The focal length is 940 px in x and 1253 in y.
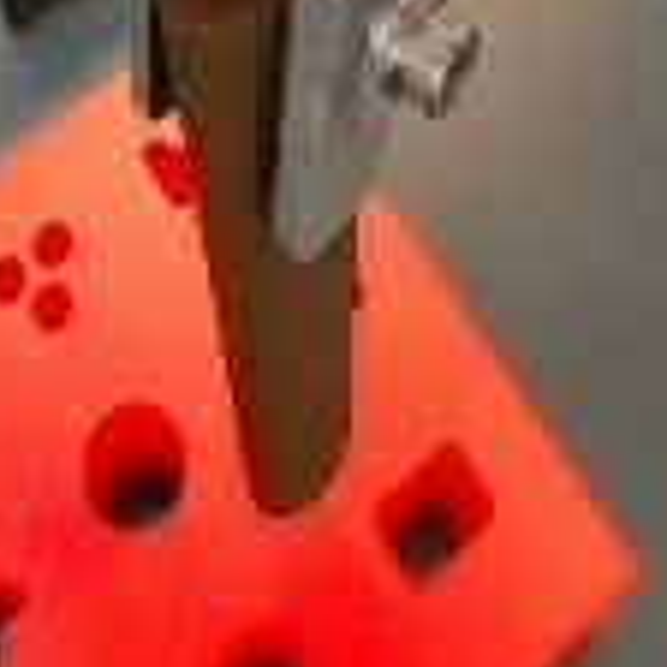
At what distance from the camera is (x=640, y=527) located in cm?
37.7

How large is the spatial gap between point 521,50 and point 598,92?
1.47 inches

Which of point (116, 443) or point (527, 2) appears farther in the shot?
point (527, 2)

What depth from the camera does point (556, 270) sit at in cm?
41.3

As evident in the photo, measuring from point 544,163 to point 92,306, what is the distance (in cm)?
21.2

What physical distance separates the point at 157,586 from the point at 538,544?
0.124 meters

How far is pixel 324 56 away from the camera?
0.377 feet

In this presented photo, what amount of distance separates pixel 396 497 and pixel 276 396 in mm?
138

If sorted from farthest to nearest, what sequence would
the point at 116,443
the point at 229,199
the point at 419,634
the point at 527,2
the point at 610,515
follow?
the point at 527,2, the point at 610,515, the point at 116,443, the point at 419,634, the point at 229,199

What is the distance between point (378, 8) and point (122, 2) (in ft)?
1.177

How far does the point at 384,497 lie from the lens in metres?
0.317

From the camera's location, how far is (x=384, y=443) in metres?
0.324

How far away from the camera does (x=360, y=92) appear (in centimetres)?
11.6

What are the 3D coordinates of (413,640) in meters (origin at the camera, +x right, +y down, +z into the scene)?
(0.024, 0.073, 0.302)

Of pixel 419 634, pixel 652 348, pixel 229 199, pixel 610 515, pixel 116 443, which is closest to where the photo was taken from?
pixel 229 199

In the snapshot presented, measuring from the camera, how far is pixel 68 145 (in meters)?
0.352

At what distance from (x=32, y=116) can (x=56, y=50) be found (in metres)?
0.030

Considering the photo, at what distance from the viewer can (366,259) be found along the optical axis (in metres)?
0.349

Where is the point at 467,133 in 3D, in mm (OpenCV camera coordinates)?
(59, -67, 433)

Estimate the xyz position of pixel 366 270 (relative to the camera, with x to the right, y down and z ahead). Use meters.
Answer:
(0.011, -0.017, 0.347)

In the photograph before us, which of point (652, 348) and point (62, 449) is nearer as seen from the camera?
point (62, 449)

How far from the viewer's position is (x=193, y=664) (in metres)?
0.292
